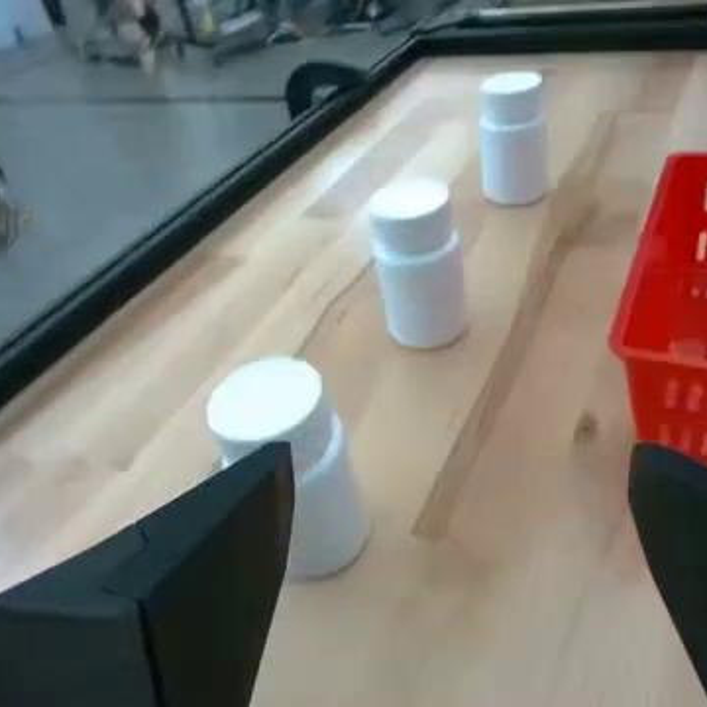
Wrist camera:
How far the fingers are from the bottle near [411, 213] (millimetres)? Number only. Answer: 173
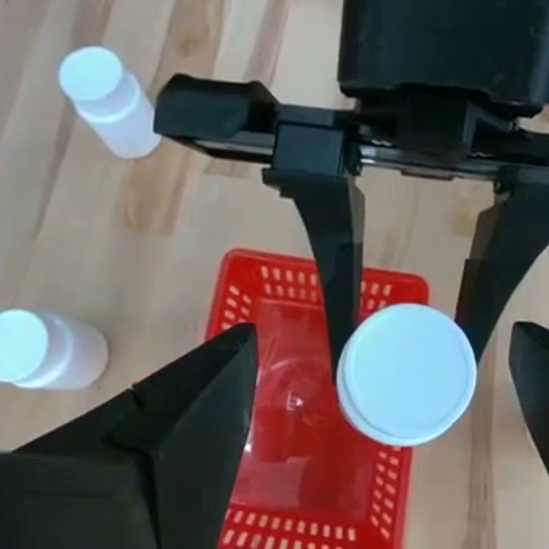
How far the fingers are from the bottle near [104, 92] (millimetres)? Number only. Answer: 261
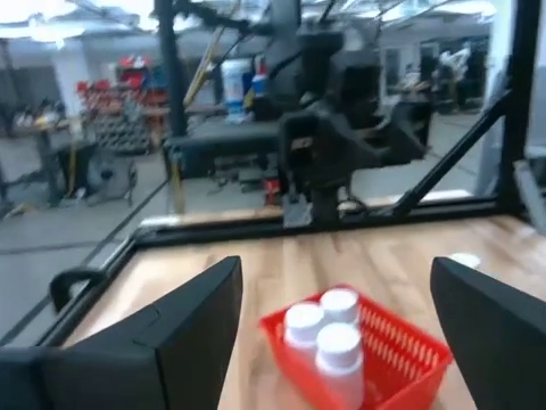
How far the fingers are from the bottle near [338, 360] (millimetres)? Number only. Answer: 213
